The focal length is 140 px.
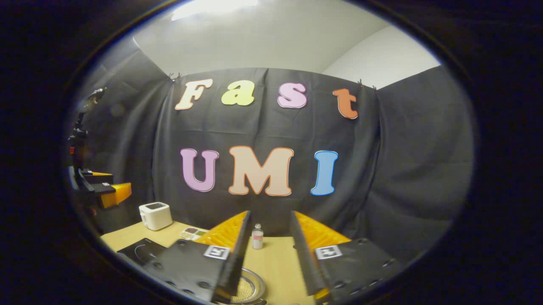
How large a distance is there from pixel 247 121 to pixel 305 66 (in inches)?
81.26

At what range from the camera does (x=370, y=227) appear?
0.62 metres

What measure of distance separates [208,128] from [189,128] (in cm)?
15.1

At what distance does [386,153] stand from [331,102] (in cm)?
56.0

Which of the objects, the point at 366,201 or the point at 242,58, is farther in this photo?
the point at 242,58

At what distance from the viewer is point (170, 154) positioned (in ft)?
2.59

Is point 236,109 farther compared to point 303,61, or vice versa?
point 303,61

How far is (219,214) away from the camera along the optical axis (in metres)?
0.77

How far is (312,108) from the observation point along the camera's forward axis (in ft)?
2.72

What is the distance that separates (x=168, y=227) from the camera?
57.9cm

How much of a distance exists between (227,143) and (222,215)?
529mm

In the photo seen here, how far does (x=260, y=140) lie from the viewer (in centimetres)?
80.3

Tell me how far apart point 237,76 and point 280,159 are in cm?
76.7

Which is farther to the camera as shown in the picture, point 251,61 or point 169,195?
point 251,61

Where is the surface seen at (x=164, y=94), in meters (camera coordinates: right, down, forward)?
(-0.932, -0.608, 0.783)

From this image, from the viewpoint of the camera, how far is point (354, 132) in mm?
824

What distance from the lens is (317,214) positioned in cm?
78.6

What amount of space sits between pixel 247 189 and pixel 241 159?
0.20 meters

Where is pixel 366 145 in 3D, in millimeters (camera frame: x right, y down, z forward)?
(647, -85, 774)

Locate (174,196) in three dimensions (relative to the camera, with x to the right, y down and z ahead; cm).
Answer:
(-71.1, 33.5, 76.6)

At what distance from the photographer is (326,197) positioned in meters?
0.80
